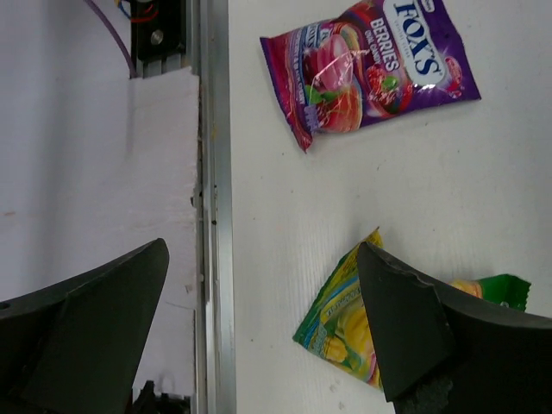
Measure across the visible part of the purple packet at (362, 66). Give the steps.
Physical size ~ 17.3 cm
Edges: (276, 93), (459, 38)
Apparent size = sqrt((459 - 276)**2 + (93 - 38)**2) = 191 px
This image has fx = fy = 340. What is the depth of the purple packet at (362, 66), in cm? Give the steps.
Depth = focal length * physical size / apparent size = 340 * 17.3 / 191 = 30.8 cm
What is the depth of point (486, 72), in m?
0.292
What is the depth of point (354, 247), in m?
0.288
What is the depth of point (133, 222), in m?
0.413
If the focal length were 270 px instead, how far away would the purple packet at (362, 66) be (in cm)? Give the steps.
Depth = focal length * physical size / apparent size = 270 * 17.3 / 191 = 24.5 cm
